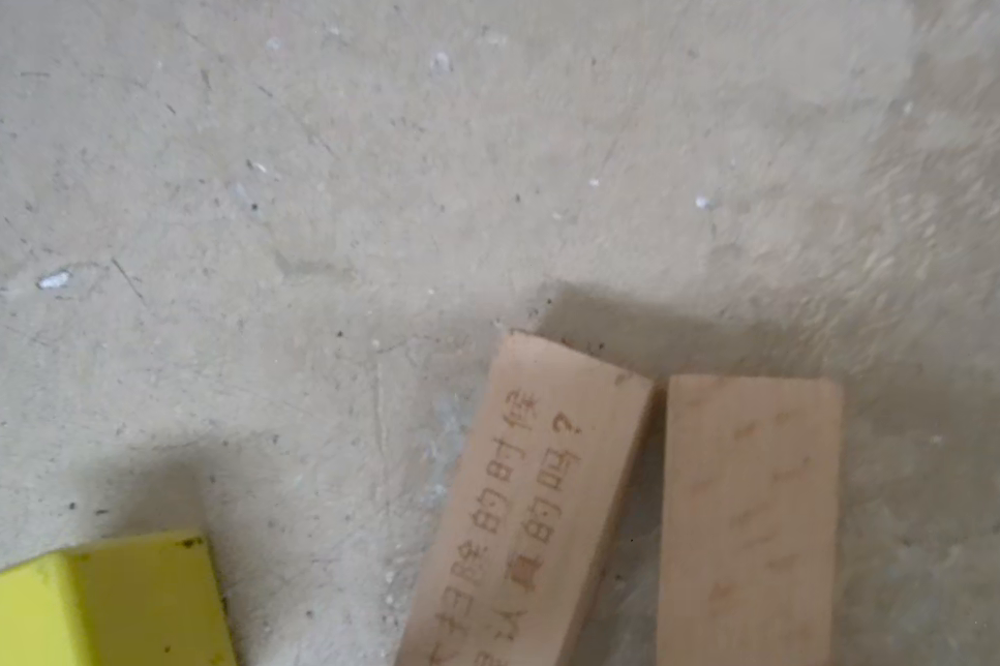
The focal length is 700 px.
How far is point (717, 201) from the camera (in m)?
0.115
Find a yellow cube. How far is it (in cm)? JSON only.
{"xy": [81, 652], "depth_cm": 10.2}
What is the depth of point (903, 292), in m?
0.109
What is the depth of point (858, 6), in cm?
11.1
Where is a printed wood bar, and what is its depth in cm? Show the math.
Location: (508, 578)
Edge pixels: (421, 573), (579, 626)
Size in the image = √((579 − 421)² + (626 − 573)²) = 167 px
True size ≈ 2.6 cm
Distance from the camera = focal length × true size / size in the image = 700 × 2.6 / 167 = 10.9 cm
